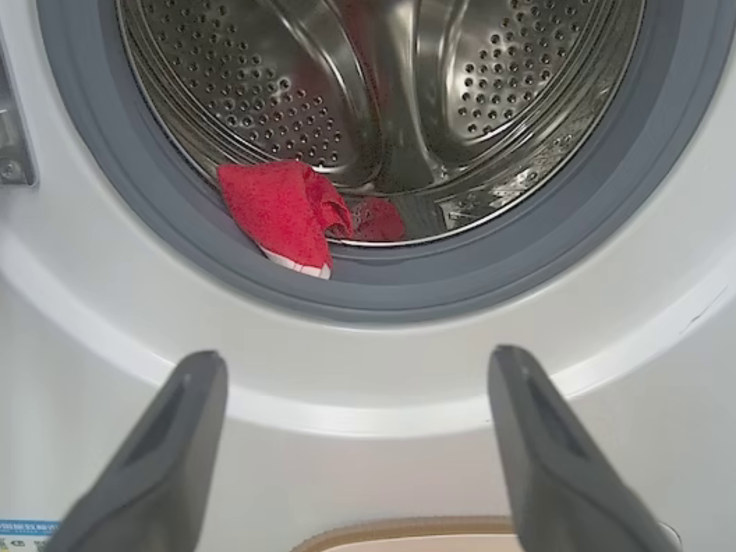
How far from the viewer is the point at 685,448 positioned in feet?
1.507

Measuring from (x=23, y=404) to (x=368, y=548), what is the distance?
248 mm

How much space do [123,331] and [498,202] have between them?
242mm

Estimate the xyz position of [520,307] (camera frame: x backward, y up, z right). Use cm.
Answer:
(-41.4, -1.9, 9.2)

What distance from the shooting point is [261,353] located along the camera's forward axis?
0.424 meters

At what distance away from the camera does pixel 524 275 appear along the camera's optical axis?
0.398 m

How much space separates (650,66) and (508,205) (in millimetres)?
114

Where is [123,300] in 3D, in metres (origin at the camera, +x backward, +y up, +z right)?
(-0.396, -0.014, -0.144)

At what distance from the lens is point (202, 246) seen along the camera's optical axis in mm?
383

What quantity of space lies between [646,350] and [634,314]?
0.92 inches

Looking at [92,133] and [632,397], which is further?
[632,397]

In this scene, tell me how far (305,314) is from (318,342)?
2.3 centimetres

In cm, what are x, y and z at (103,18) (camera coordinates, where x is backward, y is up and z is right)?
(-31.6, 12.3, -12.6)

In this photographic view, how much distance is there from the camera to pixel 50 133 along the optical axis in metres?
0.340

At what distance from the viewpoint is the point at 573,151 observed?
0.399 metres

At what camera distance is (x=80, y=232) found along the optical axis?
37.2 centimetres

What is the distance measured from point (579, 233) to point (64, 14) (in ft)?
0.943

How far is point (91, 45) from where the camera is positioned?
0.318m

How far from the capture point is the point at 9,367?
15.70 inches
